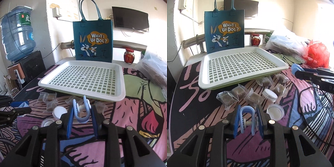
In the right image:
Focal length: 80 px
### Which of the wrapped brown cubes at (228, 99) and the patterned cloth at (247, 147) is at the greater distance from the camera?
the wrapped brown cubes

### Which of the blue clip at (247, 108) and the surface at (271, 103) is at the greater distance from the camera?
the surface at (271, 103)

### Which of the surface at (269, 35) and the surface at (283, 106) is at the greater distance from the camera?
the surface at (269, 35)

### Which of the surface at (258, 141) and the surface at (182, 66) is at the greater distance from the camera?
the surface at (182, 66)

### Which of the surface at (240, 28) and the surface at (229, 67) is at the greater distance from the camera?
the surface at (240, 28)

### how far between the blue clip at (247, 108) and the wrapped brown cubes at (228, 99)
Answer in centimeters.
approximately 7.7cm

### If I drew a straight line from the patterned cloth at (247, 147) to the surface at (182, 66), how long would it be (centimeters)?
approximately 52.1cm

